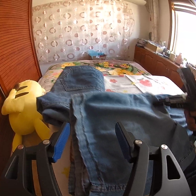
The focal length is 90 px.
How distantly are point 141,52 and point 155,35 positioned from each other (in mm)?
572

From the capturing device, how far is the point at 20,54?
54.9 cm

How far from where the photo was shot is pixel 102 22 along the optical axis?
1.46m

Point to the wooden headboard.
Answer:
(4, 60)

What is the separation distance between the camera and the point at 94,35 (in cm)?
163.0

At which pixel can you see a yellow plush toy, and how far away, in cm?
(24, 105), 32.3 cm

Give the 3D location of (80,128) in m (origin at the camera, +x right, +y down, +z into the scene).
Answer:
(-0.027, 0.046, 0.134)

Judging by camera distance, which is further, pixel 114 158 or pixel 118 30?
pixel 118 30

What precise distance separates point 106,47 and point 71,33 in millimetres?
819

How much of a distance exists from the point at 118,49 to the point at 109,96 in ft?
6.74

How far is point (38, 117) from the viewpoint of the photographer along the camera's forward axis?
1.228 ft

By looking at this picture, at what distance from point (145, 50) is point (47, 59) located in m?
2.13

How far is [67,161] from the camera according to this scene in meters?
0.15

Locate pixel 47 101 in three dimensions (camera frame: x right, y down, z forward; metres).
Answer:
(-0.119, 0.008, 0.196)

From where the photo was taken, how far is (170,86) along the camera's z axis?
41.5cm

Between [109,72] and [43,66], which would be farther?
[43,66]

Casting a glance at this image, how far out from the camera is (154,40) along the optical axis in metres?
1.49

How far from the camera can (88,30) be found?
152.7cm

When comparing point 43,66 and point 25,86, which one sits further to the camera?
point 43,66
